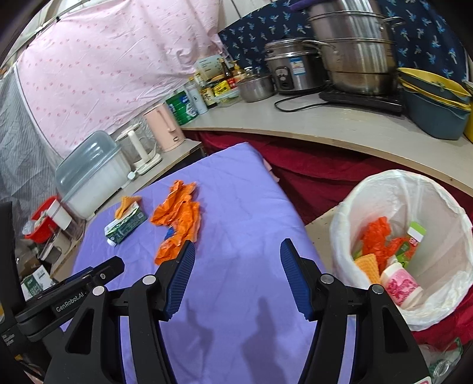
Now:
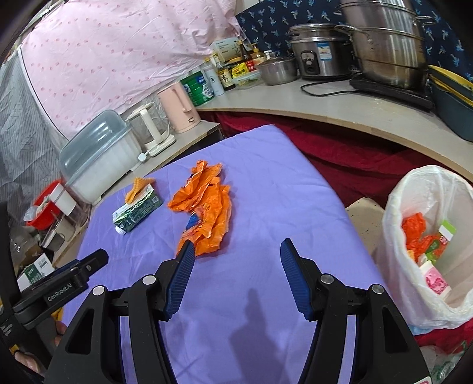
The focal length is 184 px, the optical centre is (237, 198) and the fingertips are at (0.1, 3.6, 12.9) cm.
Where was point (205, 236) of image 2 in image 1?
[176, 244]
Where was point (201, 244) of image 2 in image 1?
[174, 251]
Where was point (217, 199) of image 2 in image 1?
[189, 214]
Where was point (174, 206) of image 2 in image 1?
[155, 220]
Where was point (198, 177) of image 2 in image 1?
[174, 195]
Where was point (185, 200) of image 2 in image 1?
[164, 215]
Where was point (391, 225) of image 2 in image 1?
[336, 232]
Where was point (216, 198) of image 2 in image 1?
[188, 213]
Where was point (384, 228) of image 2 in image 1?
[331, 235]
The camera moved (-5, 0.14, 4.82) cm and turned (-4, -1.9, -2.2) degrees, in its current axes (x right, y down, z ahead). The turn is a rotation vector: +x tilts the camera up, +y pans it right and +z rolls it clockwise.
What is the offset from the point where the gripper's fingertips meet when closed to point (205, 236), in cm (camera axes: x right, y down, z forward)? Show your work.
Same point in image 1: (176, 244)
Lens distortion: too large to triangulate
Depth ≈ 23.9 cm
Right of the camera ≈ -4.4 cm
Down from the camera ≈ 5.0 cm
From the fingertips = (right, down, depth) - fingertips = (-4.4, 5.0, 23.9) - (0.1, 3.6, 12.9) = (-4.5, 1.4, 11.0) cm
Is that point where the fingertips would close? no
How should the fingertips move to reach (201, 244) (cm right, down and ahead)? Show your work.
Same point in image 1: (174, 251)
Lens distortion: too large to triangulate
Depth ≈ 24.7 cm
Right of the camera ≈ -5.0 cm
Down from the camera ≈ 6.3 cm
From the fingertips = (right, down, depth) - fingertips = (-5.0, 6.3, 24.7) - (0.1, 3.6, 12.9) = (-5.1, 2.7, 11.8) cm
Is that point where the fingertips would close? no
